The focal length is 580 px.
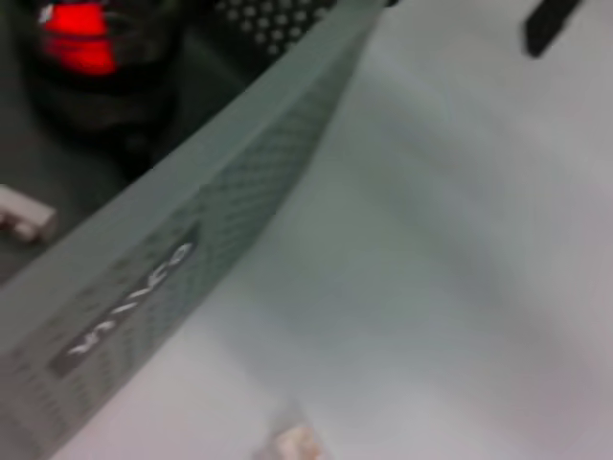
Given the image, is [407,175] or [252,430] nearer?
[252,430]

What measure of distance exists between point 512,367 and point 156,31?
0.240m

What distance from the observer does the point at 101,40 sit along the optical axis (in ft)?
0.778

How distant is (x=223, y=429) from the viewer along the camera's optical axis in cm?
25.9

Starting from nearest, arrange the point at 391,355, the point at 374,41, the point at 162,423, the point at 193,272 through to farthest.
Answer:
1. the point at 193,272
2. the point at 162,423
3. the point at 391,355
4. the point at 374,41

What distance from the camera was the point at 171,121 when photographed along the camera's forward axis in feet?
1.047

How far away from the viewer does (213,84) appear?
347mm

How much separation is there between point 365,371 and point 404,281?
57mm

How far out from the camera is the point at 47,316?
0.109 m

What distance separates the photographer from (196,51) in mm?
355

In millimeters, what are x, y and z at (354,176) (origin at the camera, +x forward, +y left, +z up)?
(344, -32, 34)

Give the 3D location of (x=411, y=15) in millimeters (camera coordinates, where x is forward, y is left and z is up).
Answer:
(426, -80, 158)

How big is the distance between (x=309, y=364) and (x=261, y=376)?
0.080 feet

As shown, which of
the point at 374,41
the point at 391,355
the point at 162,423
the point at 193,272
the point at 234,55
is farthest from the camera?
the point at 374,41

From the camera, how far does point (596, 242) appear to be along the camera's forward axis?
0.364 meters

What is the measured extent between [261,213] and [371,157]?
0.381 ft

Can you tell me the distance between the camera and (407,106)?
38.1 centimetres

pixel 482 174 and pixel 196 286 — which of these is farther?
pixel 482 174

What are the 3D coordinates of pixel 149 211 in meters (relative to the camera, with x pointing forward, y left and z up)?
(0.124, 0.032, 0.005)

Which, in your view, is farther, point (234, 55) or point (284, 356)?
point (234, 55)

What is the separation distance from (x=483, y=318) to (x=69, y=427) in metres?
0.212

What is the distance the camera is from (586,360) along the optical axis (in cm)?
32.2
